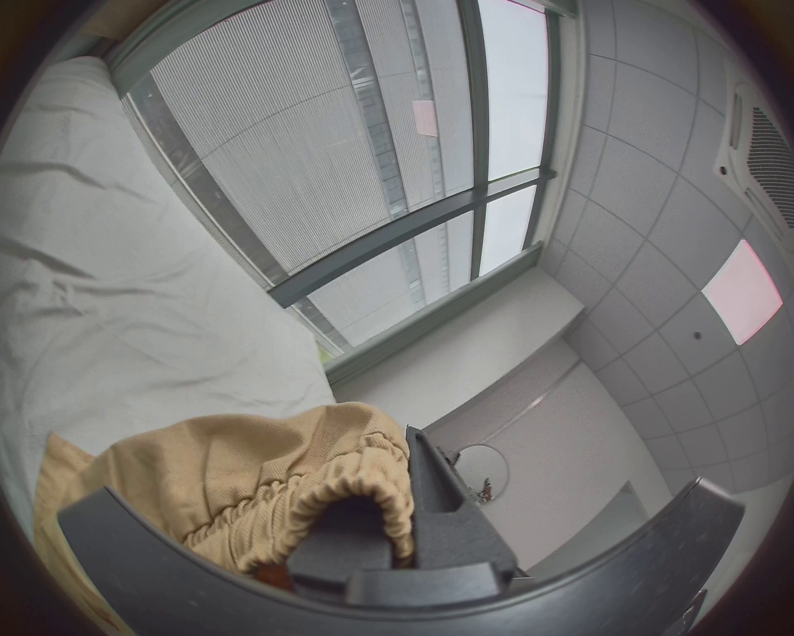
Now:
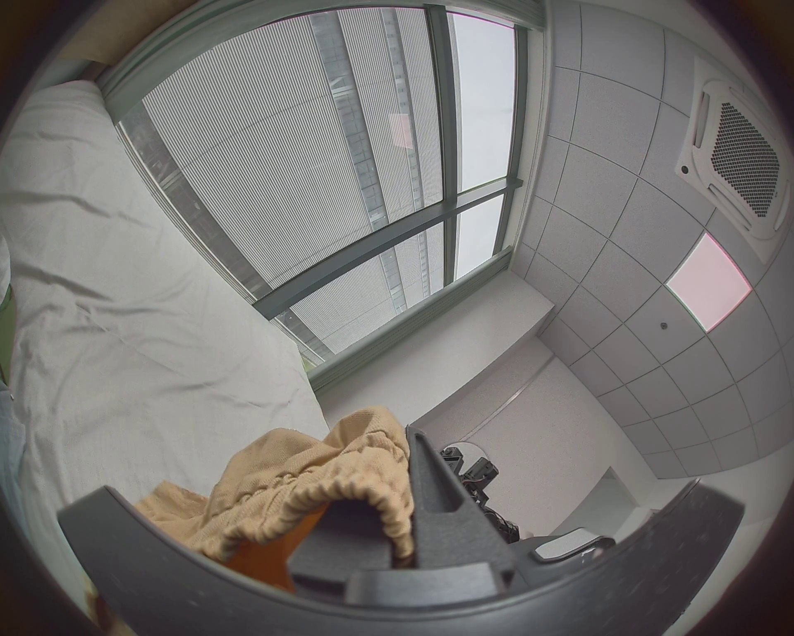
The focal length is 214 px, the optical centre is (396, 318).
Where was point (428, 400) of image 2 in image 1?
[449, 401]
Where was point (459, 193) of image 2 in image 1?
[488, 181]
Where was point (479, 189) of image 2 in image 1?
[508, 178]
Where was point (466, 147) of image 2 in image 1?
[499, 132]
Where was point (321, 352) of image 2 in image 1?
[339, 344]
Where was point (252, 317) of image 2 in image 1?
[265, 304]
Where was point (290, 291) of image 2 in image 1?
[307, 279]
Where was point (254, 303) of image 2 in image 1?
[270, 290]
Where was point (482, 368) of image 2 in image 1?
[507, 370]
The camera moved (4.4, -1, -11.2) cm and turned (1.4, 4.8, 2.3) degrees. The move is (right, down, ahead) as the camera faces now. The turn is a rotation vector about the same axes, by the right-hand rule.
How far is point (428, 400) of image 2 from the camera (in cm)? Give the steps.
Match in image 1: (449, 401)
Lens distortion: small
With the camera's turn undone = (449, 401) rotated by (-1.4, -4.8, -2.3) degrees = (434, 404)
Disparity in x = 434 − 428 = 6 px, too small to triangulate
Depth ≈ 195.8 cm
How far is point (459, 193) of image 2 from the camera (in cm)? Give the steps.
Match in image 1: (488, 181)
Lens distortion: too large to triangulate
Depth ≈ 167.7 cm
